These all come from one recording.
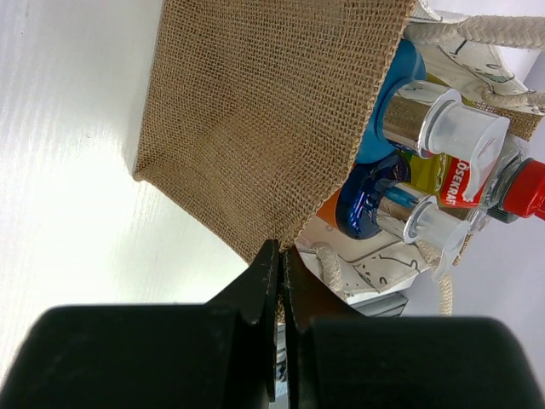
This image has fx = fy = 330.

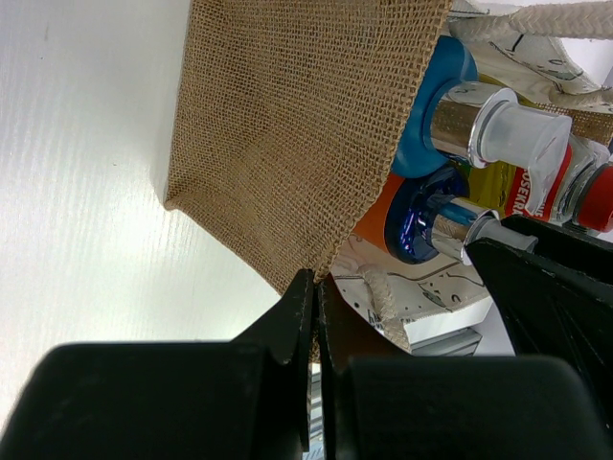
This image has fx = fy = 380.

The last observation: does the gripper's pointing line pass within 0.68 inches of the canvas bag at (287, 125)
No.
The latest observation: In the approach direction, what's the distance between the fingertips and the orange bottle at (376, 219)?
1.5 inches from the fingertips.
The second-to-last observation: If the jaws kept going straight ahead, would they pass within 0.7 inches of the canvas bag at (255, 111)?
No.
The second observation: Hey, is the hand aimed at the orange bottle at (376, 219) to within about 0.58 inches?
No.
